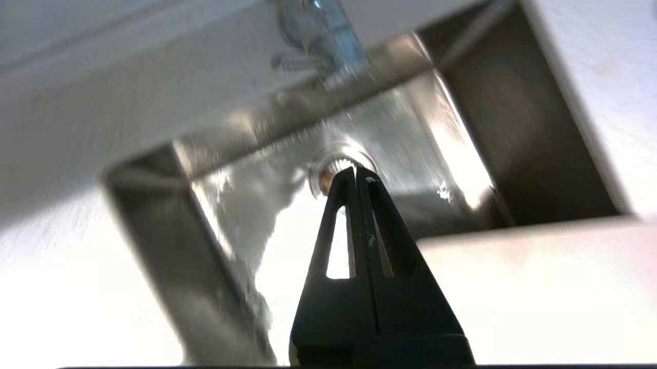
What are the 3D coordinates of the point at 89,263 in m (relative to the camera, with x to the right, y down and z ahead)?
(-0.233, 0.073, 0.325)

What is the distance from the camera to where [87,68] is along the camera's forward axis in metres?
0.319

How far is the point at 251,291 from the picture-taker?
21.58 inches

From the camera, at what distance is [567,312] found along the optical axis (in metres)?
0.382

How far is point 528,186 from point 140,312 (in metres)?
0.554

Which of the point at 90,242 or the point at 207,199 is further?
the point at 207,199

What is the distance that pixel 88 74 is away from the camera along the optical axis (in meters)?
0.319

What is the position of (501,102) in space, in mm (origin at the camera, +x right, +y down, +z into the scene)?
(261, -130, 494)

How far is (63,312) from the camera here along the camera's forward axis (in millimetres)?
322

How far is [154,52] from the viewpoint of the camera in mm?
327

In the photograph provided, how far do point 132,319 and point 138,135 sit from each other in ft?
0.595

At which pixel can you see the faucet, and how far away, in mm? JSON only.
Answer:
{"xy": [318, 31], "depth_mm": 282}

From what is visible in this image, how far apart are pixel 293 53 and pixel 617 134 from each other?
39.5 centimetres

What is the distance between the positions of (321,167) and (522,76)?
31.9cm

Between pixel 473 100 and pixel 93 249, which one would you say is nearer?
pixel 93 249

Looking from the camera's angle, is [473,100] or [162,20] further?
[473,100]

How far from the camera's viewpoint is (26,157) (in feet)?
1.029

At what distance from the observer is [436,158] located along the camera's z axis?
58.2cm
